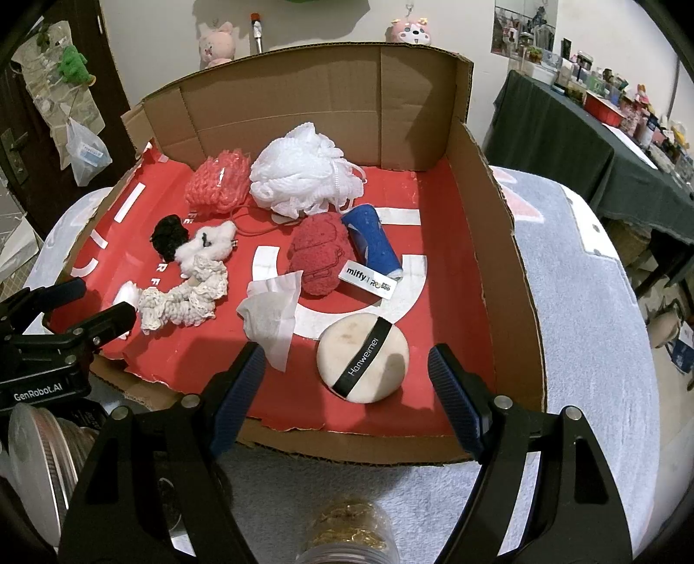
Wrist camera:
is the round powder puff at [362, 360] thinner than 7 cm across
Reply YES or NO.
YES

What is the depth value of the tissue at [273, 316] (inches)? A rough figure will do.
6 in

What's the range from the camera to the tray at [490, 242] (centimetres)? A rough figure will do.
14 cm

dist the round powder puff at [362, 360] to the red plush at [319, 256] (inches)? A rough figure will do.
3 in

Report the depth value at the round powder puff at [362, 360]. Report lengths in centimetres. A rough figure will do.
15 cm

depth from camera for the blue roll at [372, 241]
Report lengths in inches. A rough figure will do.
8 in

